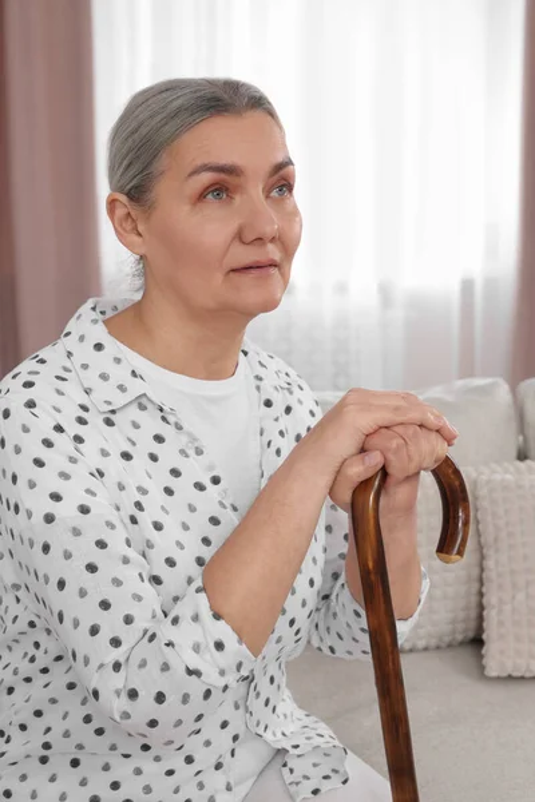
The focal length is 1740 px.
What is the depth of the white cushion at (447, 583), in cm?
221.4
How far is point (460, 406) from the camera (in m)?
2.36
